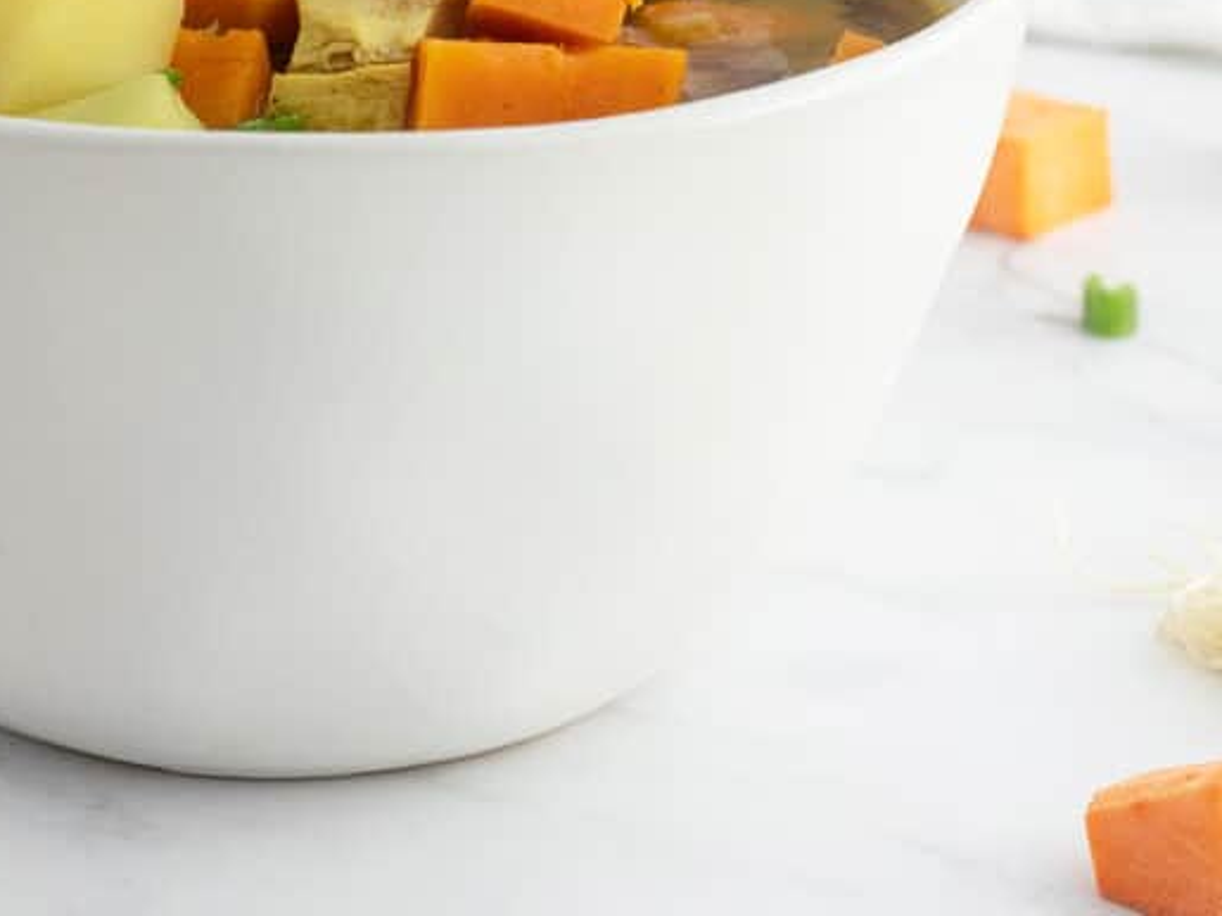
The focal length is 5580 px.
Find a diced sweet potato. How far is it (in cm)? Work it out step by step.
Pixel: (539, 84)
Edge pixels: (416, 88), (684, 74)
Size in pixels = √((684 − 416)² + (88 − 74)²) = 268 px
Physical size ≈ 2.5 cm
Distance from the camera = focal length × physical size ÷ size in pixels = 5580 × 2.5 ÷ 268 = 52.1 cm
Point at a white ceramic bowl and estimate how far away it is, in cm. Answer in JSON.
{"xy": [290, 300], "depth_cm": 49.9}
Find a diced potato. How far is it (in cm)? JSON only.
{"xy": [46, 3], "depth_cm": 53.3}
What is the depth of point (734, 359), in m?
0.515
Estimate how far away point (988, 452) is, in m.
0.616
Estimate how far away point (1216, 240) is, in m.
0.676
